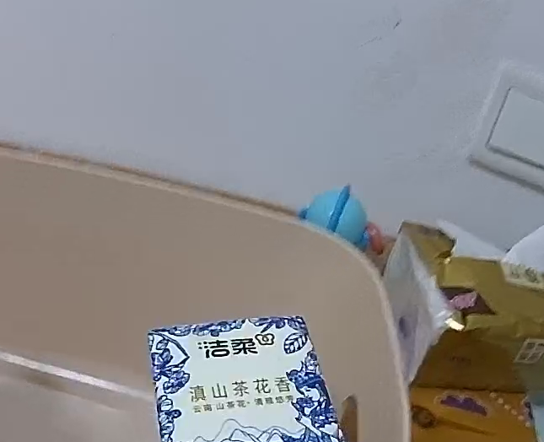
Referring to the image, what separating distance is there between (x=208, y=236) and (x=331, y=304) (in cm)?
6.0

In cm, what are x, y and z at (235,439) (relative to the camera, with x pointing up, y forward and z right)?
(-4.8, 13.2, -0.8)

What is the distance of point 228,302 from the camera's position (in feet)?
0.93

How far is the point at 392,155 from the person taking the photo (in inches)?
19.90

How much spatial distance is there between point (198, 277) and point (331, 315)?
0.06m

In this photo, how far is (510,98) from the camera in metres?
0.47

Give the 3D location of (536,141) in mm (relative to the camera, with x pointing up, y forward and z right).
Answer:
(70, 475, 212)

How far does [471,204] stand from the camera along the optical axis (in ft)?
1.69

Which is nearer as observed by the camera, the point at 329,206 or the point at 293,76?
the point at 329,206

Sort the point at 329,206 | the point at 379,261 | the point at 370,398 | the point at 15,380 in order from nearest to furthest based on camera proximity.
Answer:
the point at 370,398 < the point at 15,380 < the point at 329,206 < the point at 379,261

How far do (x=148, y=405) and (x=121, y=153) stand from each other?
0.927ft

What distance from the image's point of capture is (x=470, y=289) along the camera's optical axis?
1.181ft

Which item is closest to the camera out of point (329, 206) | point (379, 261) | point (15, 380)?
point (15, 380)

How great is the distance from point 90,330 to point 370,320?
0.475ft

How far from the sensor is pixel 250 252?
0.27 m

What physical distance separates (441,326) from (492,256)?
0.07 m

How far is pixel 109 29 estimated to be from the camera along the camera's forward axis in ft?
1.59

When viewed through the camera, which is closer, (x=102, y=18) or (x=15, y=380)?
(x=15, y=380)

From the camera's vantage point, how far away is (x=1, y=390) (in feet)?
0.95

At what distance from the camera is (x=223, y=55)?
0.48m

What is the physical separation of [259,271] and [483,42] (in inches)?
11.55

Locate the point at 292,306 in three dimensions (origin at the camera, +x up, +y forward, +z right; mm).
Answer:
(-38, 276, 9)

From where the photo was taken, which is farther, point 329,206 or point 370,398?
point 329,206
